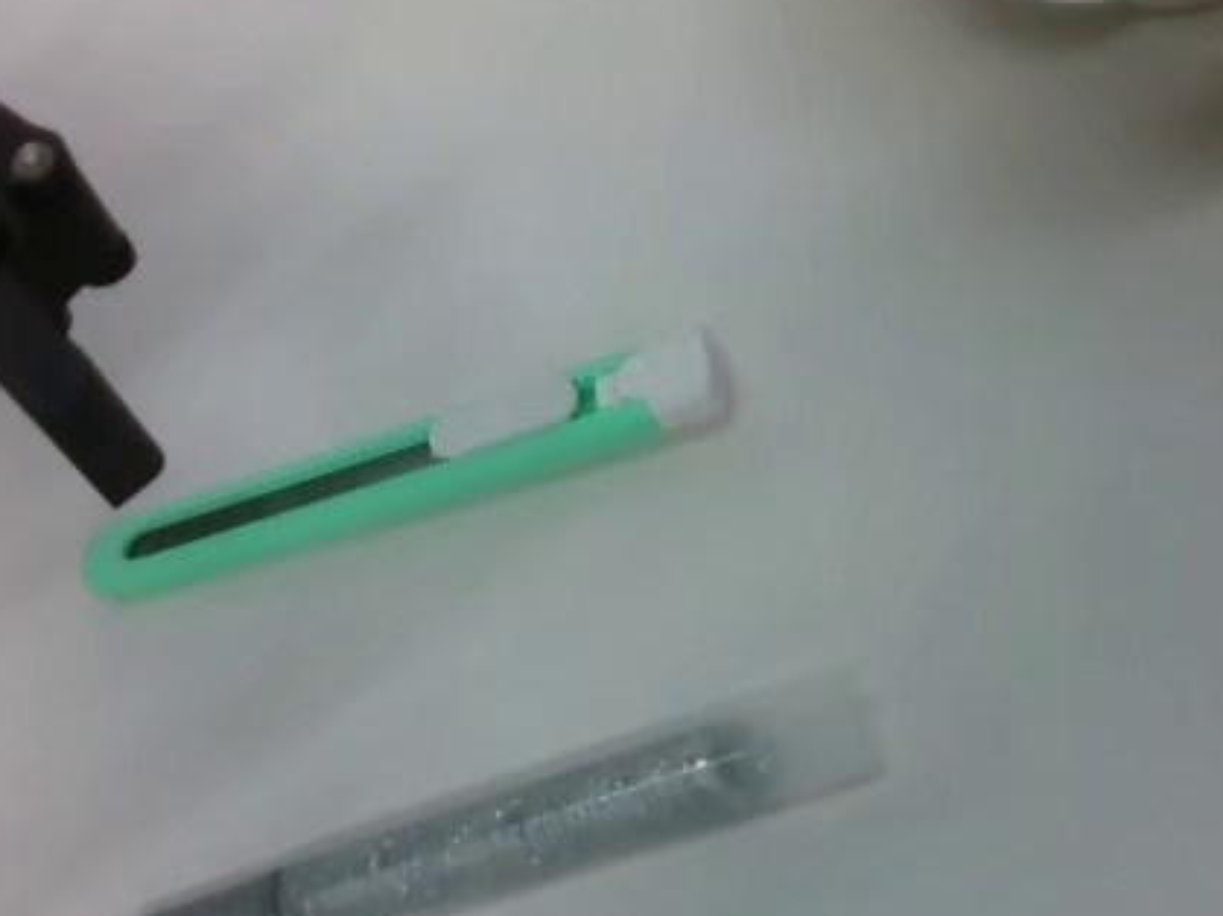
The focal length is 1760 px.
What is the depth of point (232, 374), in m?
0.35
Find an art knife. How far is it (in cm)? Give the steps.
Pixel: (398, 482)
Opposite edges: (393, 434), (419, 514)
Size in pixels = √((419 − 393)² + (514 − 434)²) = 84 px
Physical size ≈ 1.6 cm
Depth = focal length × physical size / size in pixels = 1760 × 1.6 / 84 = 33.5 cm
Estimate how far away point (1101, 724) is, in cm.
26.7
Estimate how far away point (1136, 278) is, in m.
0.30
